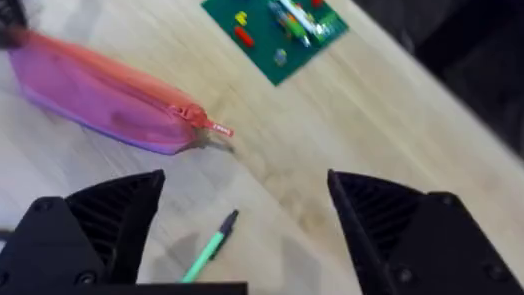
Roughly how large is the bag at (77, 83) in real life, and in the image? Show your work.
Actual span ≈ 21.6 cm
Opposite edges: (10, 56), (197, 133)
Span in pixels = √((197 − 10)² + (133 − 56)²) = 202 px
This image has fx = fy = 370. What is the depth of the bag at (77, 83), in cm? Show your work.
Depth = focal length × actual span ÷ span in pixels = 370 × 21.6 ÷ 202 = 39.6 cm
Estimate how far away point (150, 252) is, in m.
0.414
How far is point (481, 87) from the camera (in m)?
1.693
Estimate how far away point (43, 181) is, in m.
0.417
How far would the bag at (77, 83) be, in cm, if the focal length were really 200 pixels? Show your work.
Depth = focal length × actual span ÷ span in pixels = 200 × 21.6 ÷ 202 = 21.4 cm
